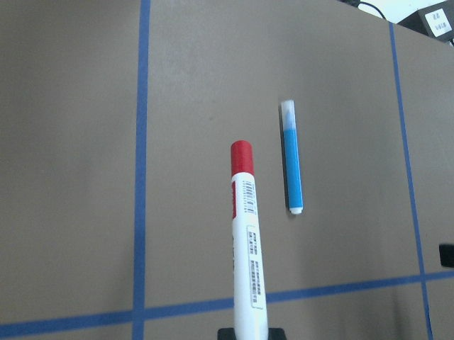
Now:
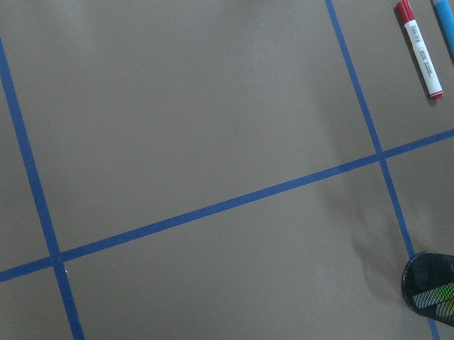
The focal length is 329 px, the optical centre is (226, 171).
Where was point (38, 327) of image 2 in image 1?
out of view
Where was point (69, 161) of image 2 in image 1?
out of view
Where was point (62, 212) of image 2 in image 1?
out of view
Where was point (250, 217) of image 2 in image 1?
out of view
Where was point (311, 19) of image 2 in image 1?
[111, 75]
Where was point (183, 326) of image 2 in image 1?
out of view
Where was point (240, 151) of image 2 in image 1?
out of view
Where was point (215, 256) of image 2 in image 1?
out of view
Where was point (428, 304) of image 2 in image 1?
out of view
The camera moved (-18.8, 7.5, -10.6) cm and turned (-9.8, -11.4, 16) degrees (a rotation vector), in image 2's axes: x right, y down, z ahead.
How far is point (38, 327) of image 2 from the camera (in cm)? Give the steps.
Same point in image 1: out of view, so can't triangulate
Estimated depth ≈ 32.7 cm
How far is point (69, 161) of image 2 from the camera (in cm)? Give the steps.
Same point in image 1: out of view, so can't triangulate
Estimated depth ≈ 34.8 cm
